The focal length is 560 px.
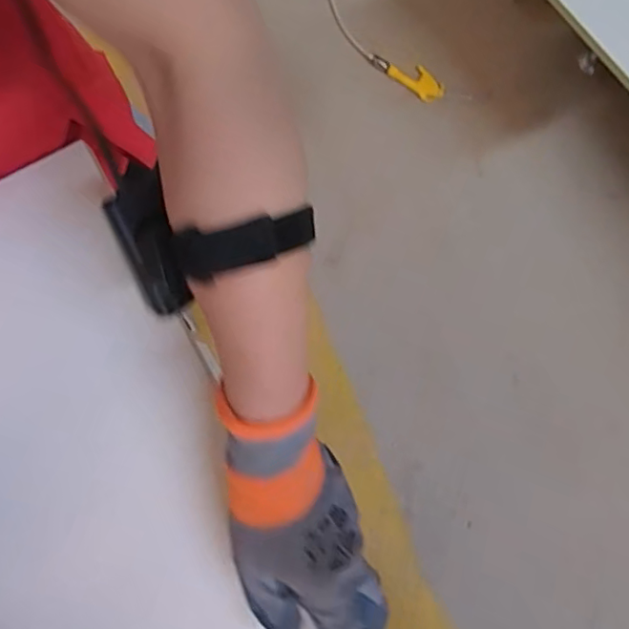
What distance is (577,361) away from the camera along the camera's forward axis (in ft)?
3.914

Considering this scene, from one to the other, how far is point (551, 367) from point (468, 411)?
0.665 ft

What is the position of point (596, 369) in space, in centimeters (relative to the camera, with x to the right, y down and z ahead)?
(60.3, 11.7, 118.8)

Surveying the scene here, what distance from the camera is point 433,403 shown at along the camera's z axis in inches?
47.69

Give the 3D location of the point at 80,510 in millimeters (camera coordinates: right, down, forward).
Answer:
(-175, 146, 451)

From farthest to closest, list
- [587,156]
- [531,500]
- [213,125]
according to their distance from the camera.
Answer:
[587,156] > [531,500] > [213,125]

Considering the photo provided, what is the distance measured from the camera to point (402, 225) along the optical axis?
127.9 centimetres

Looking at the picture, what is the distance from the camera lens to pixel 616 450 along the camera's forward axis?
112.6 cm

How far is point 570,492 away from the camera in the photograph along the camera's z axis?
108.1 cm

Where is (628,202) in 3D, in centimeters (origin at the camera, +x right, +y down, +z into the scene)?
(71.0, -25.2, 121.8)

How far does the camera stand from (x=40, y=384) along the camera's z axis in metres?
0.488

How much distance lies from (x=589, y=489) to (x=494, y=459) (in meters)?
0.178

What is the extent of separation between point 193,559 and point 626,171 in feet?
3.971

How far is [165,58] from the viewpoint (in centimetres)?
21.1

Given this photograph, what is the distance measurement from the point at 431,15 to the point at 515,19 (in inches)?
7.39

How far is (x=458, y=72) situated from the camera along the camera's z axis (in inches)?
47.41

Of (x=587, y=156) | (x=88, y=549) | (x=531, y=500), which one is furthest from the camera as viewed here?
(x=587, y=156)

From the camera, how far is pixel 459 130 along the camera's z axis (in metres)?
1.229

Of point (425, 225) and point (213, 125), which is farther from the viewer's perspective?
point (425, 225)

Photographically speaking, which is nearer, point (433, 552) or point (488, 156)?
point (433, 552)

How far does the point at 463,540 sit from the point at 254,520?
91.2cm

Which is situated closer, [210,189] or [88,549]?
[210,189]

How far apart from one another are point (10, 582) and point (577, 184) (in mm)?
1234
